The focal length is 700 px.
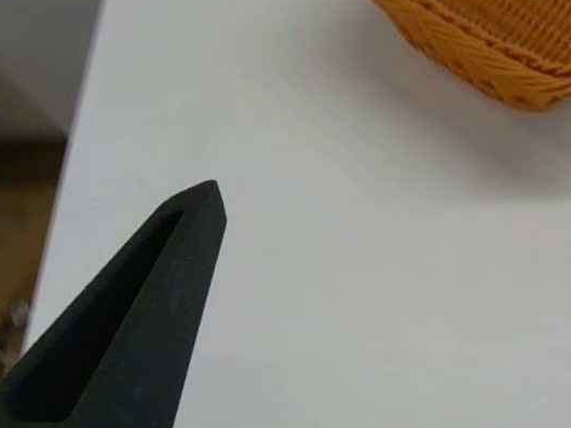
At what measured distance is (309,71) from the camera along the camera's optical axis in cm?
46.2

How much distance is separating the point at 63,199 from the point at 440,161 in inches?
9.01

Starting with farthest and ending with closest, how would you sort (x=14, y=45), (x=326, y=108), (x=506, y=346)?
(x=14, y=45) > (x=326, y=108) > (x=506, y=346)

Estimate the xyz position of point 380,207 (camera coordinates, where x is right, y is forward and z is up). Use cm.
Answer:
(5.7, 41.1, 0.4)

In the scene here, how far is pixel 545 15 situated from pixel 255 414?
29.8 cm

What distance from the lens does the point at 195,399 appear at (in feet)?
1.278

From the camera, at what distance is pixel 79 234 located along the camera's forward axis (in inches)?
17.67

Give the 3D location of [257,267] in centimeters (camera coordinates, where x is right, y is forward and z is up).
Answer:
(-1.4, 41.3, -3.1)

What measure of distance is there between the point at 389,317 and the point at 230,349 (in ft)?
0.289

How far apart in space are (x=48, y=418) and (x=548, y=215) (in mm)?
348

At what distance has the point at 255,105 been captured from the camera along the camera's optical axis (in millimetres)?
460

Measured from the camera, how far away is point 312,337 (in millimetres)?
388

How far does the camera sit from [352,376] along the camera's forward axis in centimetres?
37.3

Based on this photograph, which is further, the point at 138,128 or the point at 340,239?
the point at 138,128

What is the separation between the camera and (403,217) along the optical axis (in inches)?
15.94

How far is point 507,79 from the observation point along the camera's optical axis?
33.5 centimetres

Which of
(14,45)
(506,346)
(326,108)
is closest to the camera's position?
(506,346)

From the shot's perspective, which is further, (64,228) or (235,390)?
(64,228)

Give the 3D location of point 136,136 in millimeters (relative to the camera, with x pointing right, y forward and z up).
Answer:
(-88, 469, 48)

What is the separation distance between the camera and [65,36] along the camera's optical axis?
0.956m

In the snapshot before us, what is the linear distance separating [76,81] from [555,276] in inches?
32.39

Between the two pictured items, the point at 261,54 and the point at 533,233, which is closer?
the point at 533,233

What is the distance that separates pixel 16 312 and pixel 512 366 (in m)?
0.990
